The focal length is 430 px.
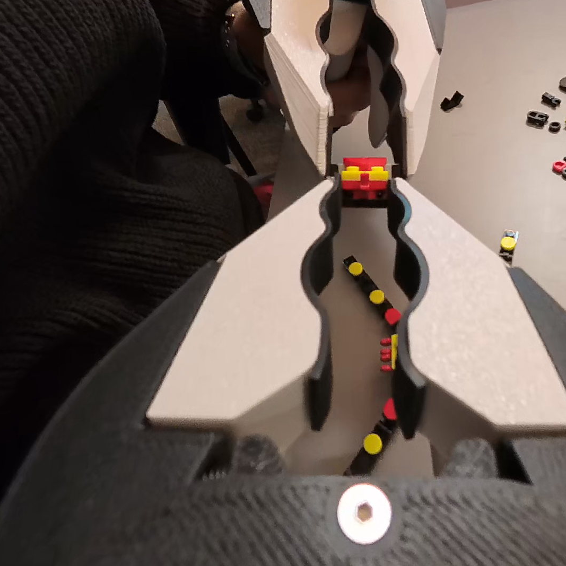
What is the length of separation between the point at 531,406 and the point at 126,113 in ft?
0.81

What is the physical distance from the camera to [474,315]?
77 millimetres

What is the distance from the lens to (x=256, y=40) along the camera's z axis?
9.89 inches

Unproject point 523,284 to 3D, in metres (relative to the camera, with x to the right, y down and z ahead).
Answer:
(0.050, 0.000, 0.082)

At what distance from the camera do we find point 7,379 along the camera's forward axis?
0.658ft

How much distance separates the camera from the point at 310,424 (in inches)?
3.15

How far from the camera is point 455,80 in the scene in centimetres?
31.6

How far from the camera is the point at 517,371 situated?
2.65 inches

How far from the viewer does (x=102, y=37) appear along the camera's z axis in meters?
0.18

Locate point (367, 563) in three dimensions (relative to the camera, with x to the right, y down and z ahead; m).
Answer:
(0.010, 0.029, 0.050)

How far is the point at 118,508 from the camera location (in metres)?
0.06

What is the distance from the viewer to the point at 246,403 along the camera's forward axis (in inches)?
2.83

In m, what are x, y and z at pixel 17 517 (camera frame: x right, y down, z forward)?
(-0.031, 0.028, 0.066)
